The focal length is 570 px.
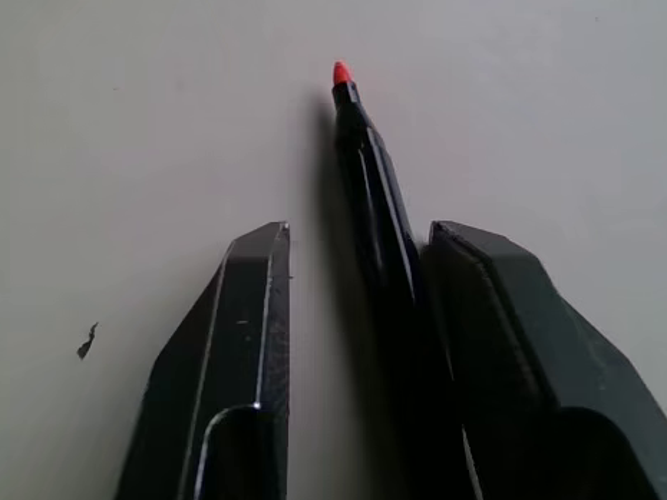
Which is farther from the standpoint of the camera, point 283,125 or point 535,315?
point 283,125

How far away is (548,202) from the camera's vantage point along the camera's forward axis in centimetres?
11.7

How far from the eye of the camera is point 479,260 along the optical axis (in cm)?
7.6

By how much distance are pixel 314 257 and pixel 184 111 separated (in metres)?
0.042

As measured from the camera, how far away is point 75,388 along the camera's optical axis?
8.8cm

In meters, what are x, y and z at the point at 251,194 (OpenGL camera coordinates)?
(-0.016, 0.011, -0.110)

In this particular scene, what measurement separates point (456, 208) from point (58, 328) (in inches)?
3.05

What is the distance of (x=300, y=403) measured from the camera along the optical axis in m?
0.093

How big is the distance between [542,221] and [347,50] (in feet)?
0.186

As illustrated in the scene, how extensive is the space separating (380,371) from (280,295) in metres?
0.028

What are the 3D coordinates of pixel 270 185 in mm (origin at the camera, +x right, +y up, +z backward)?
(-13, 13, -112)

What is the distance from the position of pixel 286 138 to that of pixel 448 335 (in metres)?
0.053

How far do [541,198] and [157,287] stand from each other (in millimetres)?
77

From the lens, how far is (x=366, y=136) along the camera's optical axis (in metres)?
0.103

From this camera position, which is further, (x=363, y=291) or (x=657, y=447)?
(x=363, y=291)

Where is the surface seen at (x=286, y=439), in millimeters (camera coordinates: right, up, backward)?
(-7, -26, -80)

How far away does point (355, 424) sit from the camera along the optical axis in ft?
0.304

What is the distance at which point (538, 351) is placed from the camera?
65 millimetres

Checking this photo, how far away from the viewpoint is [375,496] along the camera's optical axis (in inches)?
3.46

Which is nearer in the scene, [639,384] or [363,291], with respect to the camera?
[639,384]

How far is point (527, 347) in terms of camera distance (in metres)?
0.065
